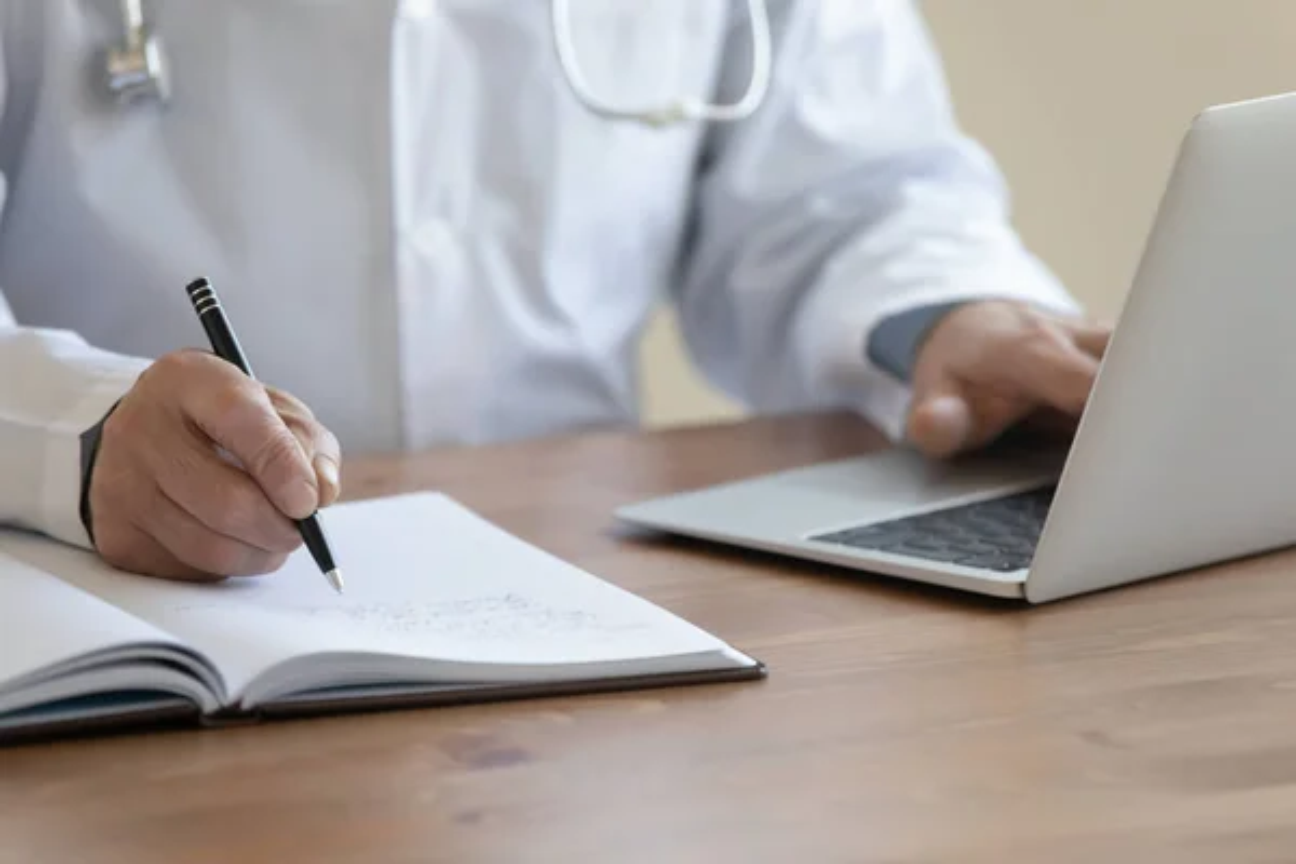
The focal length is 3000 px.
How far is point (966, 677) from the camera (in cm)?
101.2
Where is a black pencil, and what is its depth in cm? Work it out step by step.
Pixel: (240, 361)
Opposite edges: (195, 279), (340, 592)
Span in the image = √((340 − 195)² + (592 − 279)²) = 345 px
Real span ≈ 13.0 cm
Distance = focal length × real span ÷ span in the image = 3000 × 13.0 ÷ 345 = 113.0 cm
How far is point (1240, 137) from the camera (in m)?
1.016
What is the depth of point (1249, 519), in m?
1.124
